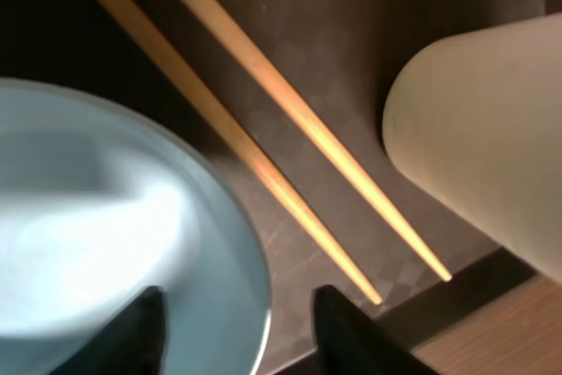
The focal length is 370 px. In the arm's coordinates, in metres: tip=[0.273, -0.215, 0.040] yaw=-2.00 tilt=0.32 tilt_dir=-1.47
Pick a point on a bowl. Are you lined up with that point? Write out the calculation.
Bowl: pixel (49, 208)
Going straight down, the gripper lands at: (213, 260)
Offset right in the picture ≈ -0.049 m
Offset up in the picture ≈ 0.014 m
Picture right, in the arm's axes = (cos(yaw), sin(yaw)) = (cos(-2.00), sin(-2.00)) = (-0.416, -0.909)
Picture up, in the arm's axes = (-sin(yaw), cos(yaw)) = (0.909, -0.416)
Move = offset right × picture right + offset up × picture up = -0.049 × (-0.416, -0.909) + 0.014 × (0.909, -0.416) = (0.033, 0.039) m
Target = tip + move = (0.273, -0.215) + (0.033, 0.039) = (0.306, -0.176) m
Length of the move = √(0.033² + 0.039²) = 0.051 m
Lined up (within 0.02 m)? 0.051 ≥ 0.02, so no
